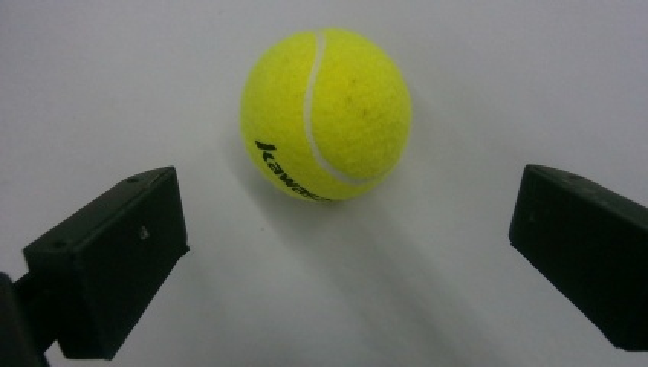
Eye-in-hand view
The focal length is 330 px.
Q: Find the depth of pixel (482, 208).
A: 15.4 cm or so.
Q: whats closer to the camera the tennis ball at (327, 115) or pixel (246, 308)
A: The tennis ball at (327, 115) is nearer the lens.
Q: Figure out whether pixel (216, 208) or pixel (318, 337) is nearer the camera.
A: I'd say pixel (318, 337).
